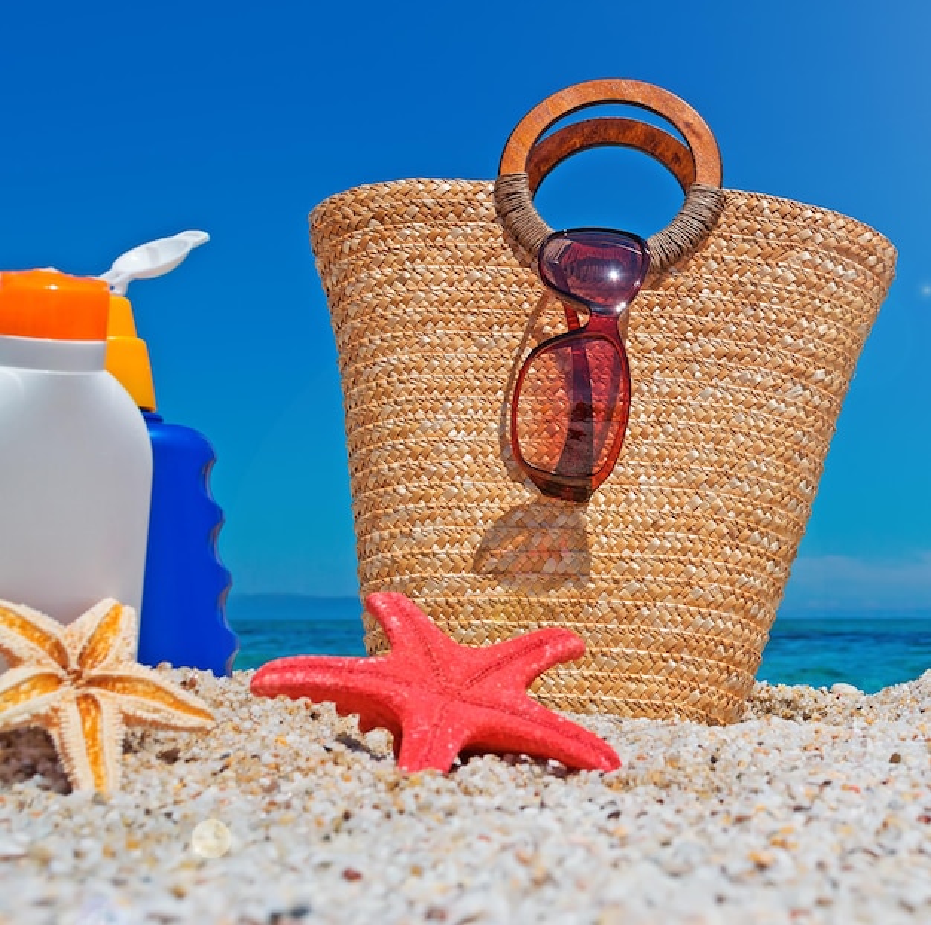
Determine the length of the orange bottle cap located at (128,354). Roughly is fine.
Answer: 5 centimetres
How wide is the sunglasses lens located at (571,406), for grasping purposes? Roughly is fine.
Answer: 6 centimetres
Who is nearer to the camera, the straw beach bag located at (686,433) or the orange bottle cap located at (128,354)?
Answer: the orange bottle cap
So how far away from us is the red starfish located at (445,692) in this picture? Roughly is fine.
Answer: 67 centimetres
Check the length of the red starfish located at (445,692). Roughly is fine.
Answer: 14 centimetres
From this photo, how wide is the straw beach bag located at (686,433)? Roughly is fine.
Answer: 32 centimetres
